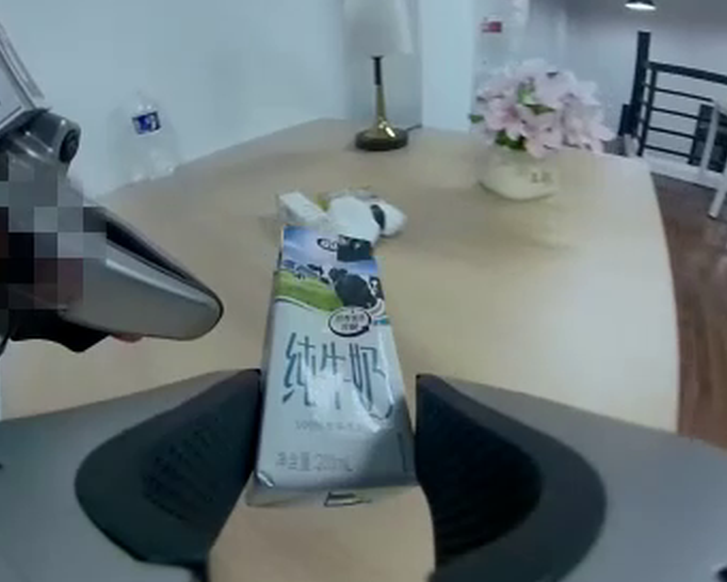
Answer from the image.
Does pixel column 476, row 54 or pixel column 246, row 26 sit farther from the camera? The more distant is pixel column 476, row 54.
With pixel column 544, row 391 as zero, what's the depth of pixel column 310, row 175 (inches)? Just about 14.1 inches.
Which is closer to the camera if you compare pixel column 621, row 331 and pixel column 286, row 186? The closer one is pixel column 621, row 331.
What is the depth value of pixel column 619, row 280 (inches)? Pixel column 619, row 280 sits about 11.9 inches away.
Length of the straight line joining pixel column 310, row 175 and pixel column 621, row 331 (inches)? Roughly 21.4 inches in a straight line.
